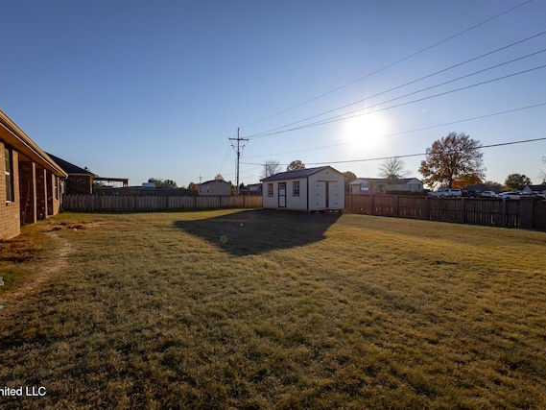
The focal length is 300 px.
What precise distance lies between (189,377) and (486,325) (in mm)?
3544

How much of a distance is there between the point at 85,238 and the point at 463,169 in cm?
5387

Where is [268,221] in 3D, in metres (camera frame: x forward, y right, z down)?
(16.01, -0.26, 0.89)

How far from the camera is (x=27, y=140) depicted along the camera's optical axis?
803 cm

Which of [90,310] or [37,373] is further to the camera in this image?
[90,310]

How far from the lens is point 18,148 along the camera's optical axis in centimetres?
952

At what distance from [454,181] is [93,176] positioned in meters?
52.0

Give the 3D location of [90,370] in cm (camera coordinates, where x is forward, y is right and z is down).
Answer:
(246, -153, 138)

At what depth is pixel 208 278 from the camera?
5171mm

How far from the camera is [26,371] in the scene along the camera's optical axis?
7.91 ft

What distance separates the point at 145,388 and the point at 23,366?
115 centimetres

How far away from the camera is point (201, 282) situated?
194 inches

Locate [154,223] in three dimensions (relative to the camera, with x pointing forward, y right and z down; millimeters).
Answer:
(13786, -5536, 862)

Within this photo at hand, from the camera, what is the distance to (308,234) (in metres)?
11.2

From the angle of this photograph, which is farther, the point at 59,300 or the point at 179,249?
the point at 179,249

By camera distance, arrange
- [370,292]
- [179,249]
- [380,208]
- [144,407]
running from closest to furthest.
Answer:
[144,407], [370,292], [179,249], [380,208]

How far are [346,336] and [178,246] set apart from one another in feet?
19.3

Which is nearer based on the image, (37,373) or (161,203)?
(37,373)

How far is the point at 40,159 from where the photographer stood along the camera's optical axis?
1163 centimetres

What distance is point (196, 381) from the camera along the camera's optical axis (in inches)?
93.6

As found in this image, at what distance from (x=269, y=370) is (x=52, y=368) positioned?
183 cm

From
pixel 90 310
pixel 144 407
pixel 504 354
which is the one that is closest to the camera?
pixel 144 407

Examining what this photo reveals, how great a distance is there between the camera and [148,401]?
7.00ft
